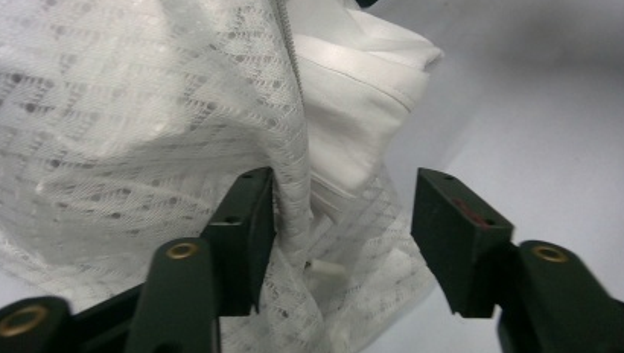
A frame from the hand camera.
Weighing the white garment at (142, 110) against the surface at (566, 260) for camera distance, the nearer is the surface at (566, 260).
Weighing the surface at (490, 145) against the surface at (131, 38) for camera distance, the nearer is the surface at (131, 38).
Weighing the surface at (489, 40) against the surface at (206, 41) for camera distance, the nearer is the surface at (206, 41).
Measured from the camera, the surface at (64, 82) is 98 millimetres away.
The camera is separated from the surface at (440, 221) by 82 millimetres.
